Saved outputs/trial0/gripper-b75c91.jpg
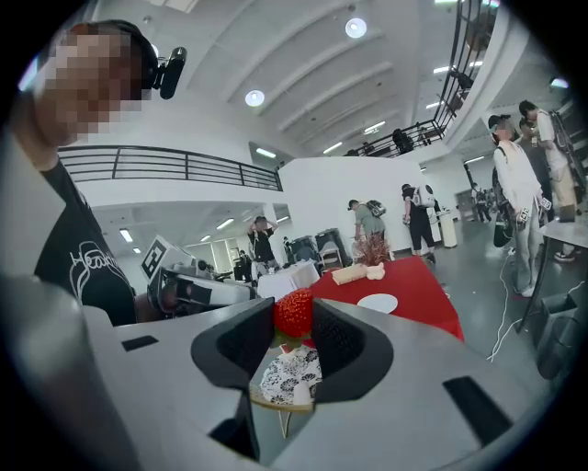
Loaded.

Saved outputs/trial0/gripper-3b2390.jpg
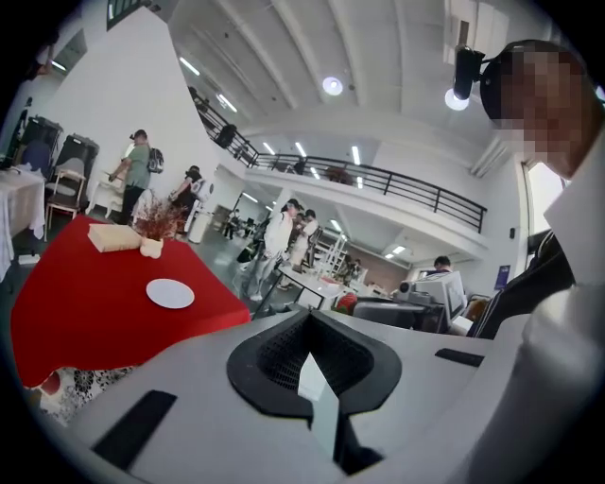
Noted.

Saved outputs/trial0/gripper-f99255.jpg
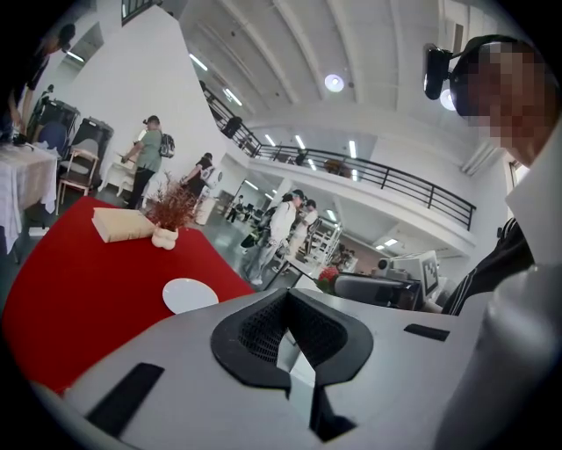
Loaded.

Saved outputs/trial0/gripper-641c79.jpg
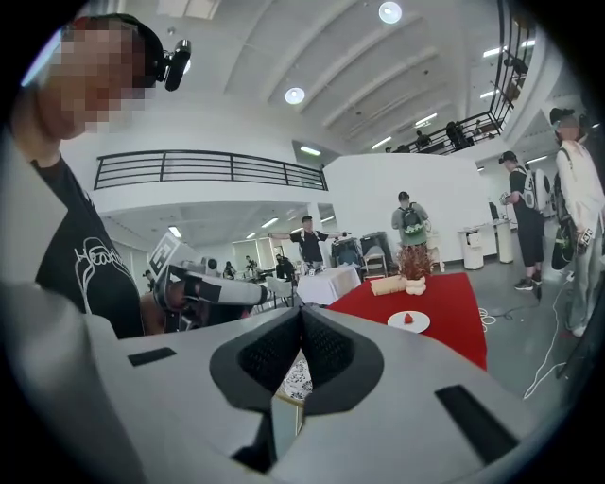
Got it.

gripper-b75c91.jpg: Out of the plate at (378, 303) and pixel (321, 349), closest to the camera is pixel (321, 349).
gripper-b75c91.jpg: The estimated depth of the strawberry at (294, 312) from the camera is 101 millimetres.
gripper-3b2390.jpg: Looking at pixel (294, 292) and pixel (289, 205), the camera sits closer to pixel (289, 205).
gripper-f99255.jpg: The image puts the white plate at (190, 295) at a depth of 293 millimetres.
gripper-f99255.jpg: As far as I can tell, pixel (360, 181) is 3311 millimetres from the camera.
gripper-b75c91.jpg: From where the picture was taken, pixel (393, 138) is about 3651 millimetres away.
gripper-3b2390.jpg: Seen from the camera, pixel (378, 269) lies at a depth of 5519 millimetres.
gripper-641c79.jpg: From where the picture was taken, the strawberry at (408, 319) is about 409 millimetres away.
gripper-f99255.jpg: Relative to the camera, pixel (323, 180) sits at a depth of 3484 millimetres.
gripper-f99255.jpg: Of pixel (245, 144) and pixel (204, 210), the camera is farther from pixel (245, 144).
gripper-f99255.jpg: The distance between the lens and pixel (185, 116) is 1936 millimetres.
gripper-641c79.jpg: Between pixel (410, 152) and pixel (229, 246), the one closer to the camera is pixel (410, 152).
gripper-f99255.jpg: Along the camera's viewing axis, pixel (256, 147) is 5091 millimetres out.
